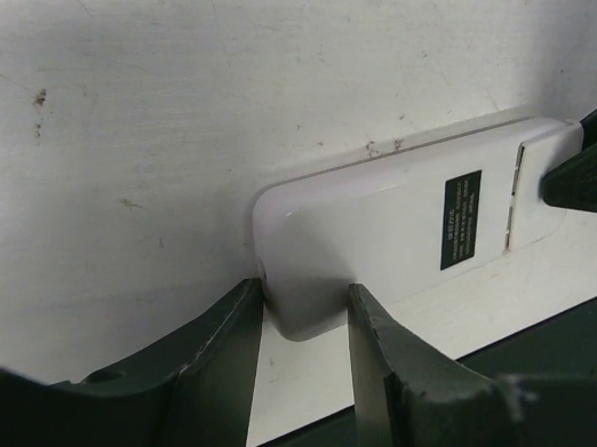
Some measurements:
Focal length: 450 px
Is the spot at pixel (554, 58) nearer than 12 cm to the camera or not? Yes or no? no
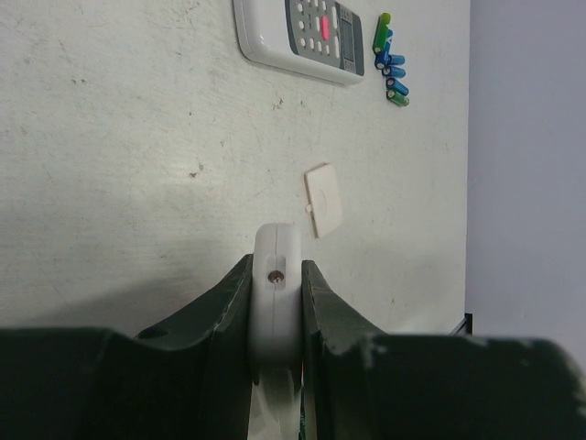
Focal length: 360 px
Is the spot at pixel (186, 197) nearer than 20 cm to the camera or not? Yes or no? yes
